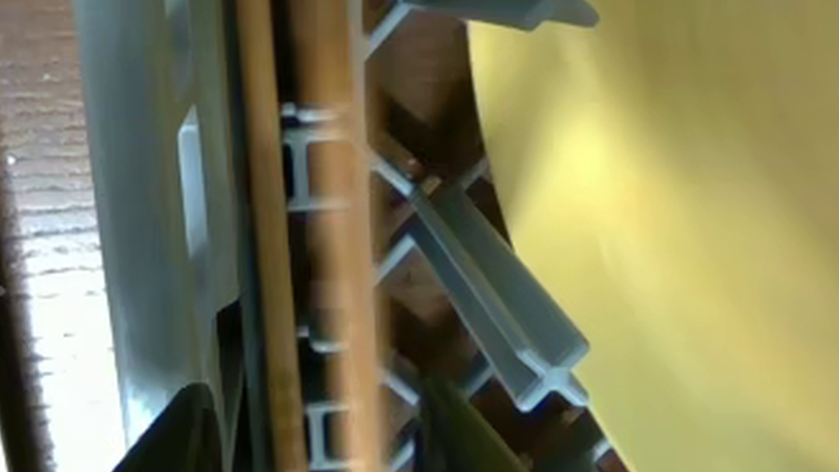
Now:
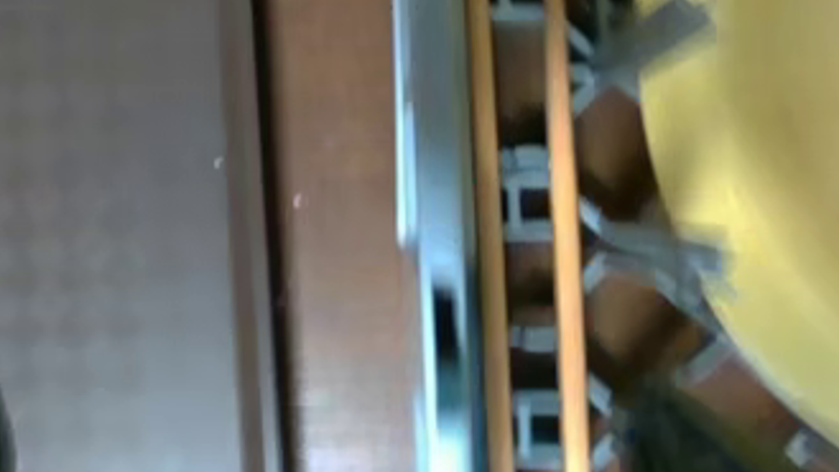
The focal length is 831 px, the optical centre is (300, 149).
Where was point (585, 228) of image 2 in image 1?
[391, 189]
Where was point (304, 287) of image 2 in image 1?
[30, 270]
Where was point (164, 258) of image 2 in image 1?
out of view
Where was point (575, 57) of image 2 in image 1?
out of view
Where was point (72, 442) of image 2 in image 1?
out of view
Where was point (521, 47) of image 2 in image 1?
out of view
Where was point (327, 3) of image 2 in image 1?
out of view
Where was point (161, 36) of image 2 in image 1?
out of view
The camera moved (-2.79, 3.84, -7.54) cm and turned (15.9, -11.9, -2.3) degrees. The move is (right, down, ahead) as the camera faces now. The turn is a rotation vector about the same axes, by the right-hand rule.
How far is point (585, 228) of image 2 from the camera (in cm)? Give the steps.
In image 1: (391, 189)
Lens distortion: small
Corrected for the turn = (391, 189) rotated by (-15.9, 11.9, 2.3) degrees = (577, 446)
Shift in y = 446 − 228 = 218 px
Pixels from centre = 446 − 149 = 297 px
Depth = (focal length × move down − pixels from centre × move ahead) / shift = (831 × 3.84 − 297 × (-7.54)) / 218 = (3191.04 − (-2239.38)) / 218 = 5430.42 / 218 = 24.9 cm
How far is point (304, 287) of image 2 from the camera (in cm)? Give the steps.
In image 1: (30, 270)
Lens distortion: small
Corrected for the turn = (30, 270) rotated by (-15.9, 11.9, 2.3) degrees = (189, 503)
Shift in y = 503 − 287 = 216 px
Pixels from centre = 503 − 149 = 354 px
Depth = (focal length × move down − pixels from centre × move ahead) / shift = (831 × 3.84 − 354 × (-7.54)) / 216 = (3191.04 − (-2669.16)) / 216 = 5860.2 / 216 = 27.1 cm
